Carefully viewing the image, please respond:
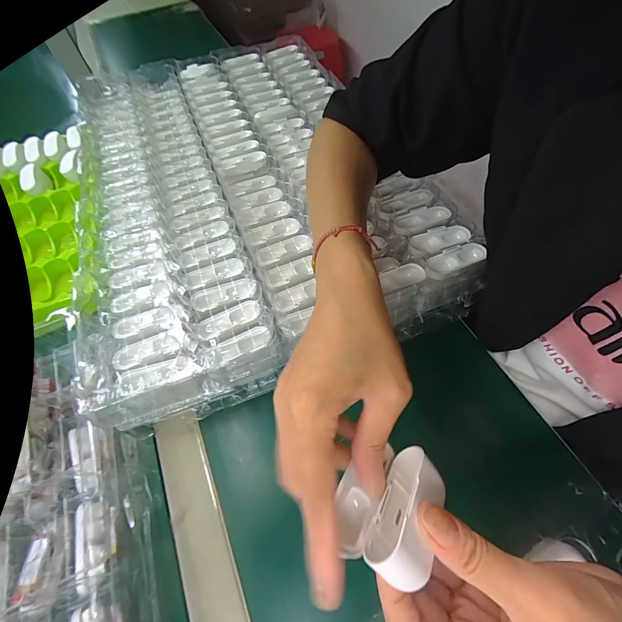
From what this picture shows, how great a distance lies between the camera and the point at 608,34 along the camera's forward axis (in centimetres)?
13.6

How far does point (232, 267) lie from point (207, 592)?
0.280 metres

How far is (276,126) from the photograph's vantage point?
0.462 m

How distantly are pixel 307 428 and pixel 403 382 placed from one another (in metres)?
0.057

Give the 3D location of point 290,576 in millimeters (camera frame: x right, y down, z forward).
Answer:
(-17, 223, 263)

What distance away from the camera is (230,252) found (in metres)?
0.343

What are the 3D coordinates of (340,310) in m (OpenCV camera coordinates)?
(0.017, 0.000, 0.185)

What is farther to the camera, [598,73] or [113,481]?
[113,481]

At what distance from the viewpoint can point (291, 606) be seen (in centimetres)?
24.9

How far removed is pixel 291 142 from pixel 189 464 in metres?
0.410

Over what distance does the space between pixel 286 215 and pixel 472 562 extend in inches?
13.29

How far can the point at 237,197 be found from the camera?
0.388 meters

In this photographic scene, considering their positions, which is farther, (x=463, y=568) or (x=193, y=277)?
(x=193, y=277)

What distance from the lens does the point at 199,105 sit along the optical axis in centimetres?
49.7

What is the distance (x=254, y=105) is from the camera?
1.622 ft

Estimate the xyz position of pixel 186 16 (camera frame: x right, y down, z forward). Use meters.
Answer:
(-0.388, -0.916, 0.978)

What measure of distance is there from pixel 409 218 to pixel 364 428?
25.3 cm

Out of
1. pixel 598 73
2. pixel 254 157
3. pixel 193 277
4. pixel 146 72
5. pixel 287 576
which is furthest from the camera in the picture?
pixel 146 72

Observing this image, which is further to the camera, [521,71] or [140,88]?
[140,88]

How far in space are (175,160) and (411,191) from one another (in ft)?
1.086

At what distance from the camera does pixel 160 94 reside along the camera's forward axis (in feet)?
1.773

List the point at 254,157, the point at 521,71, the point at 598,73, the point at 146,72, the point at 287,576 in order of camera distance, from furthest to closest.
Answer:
the point at 146,72 → the point at 254,157 → the point at 287,576 → the point at 521,71 → the point at 598,73

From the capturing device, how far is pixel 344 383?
0.525 feet
